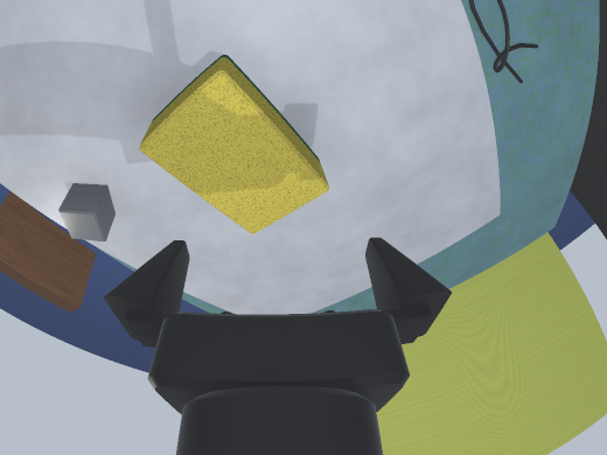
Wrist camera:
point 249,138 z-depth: 153 millimetres
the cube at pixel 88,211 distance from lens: 173 millimetres
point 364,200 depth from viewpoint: 263 millimetres
